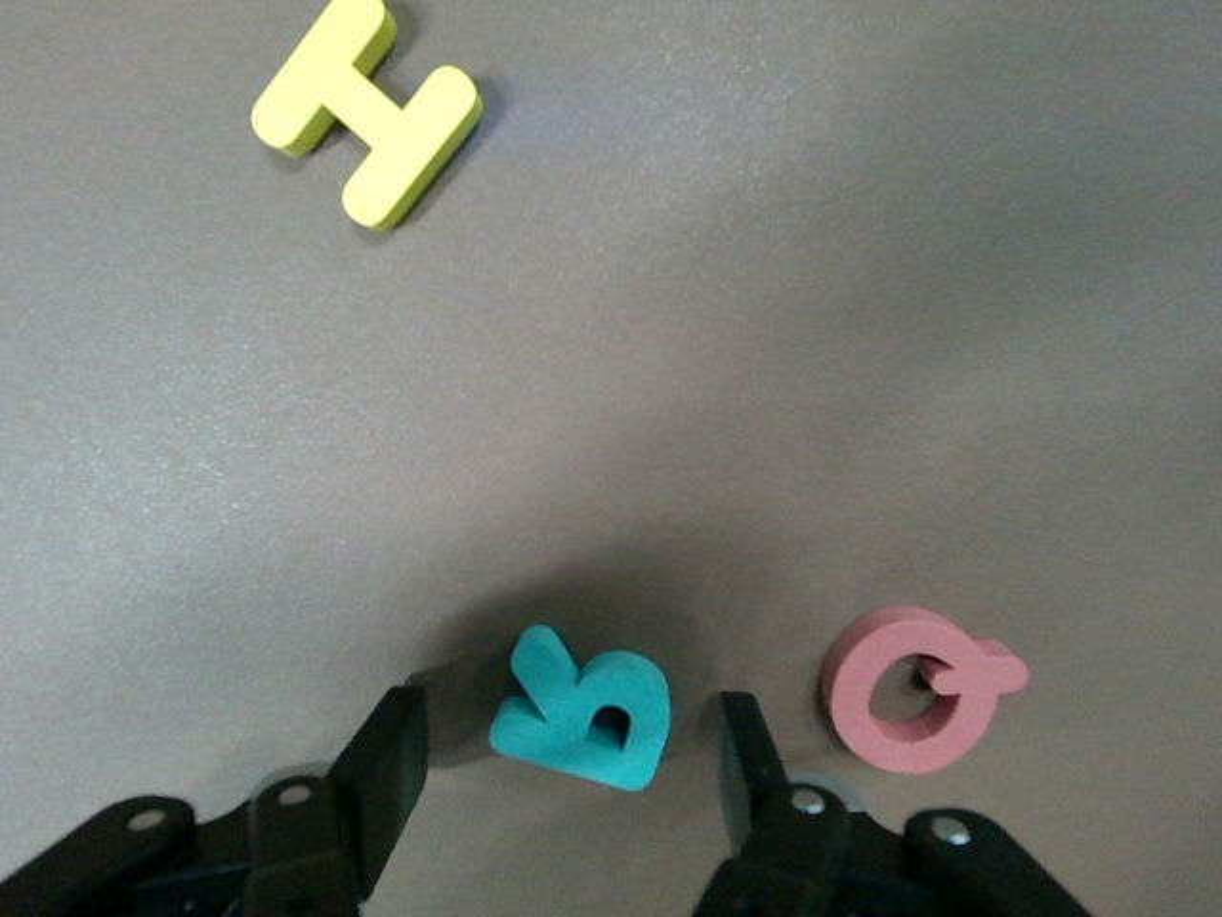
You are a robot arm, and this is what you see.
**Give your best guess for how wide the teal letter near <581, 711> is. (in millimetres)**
30

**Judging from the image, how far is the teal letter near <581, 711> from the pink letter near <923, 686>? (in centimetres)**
7.0

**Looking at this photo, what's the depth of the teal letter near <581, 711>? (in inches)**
5.7

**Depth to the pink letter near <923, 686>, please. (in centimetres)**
15.1

